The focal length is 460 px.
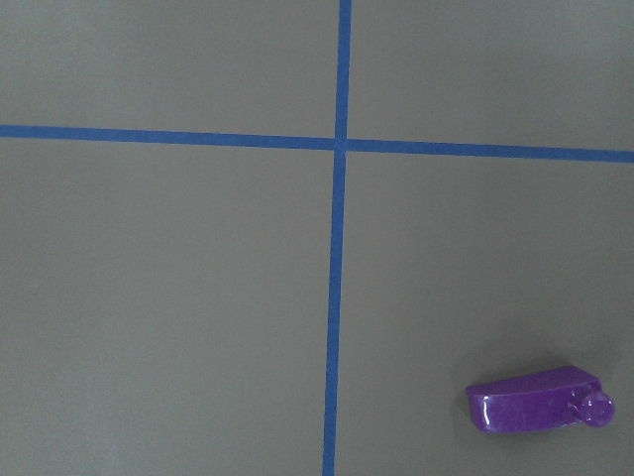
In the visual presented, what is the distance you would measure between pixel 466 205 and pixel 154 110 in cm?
26.7

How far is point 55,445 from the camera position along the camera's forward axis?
14.88 inches

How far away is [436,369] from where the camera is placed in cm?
38.3

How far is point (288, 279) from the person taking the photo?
1.244 feet

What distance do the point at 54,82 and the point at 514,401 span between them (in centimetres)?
44.3

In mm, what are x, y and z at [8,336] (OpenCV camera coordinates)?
(-253, 79, 376)

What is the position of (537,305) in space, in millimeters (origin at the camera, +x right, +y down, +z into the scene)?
(183, 54, 384)

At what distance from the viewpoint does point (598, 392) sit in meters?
0.341

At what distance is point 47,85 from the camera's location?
372mm

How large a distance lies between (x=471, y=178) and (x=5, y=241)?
384 millimetres

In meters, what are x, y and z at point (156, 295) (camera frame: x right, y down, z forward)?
(-0.132, 0.044, 0.377)

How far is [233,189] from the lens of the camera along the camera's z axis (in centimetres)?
37.7

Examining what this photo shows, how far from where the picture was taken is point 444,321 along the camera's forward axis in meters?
0.383

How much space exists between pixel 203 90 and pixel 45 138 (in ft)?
0.439

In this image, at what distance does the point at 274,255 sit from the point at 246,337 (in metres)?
0.072

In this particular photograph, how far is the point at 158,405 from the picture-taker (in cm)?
37.9

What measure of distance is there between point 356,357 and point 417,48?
0.259 metres

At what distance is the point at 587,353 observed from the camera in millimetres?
386
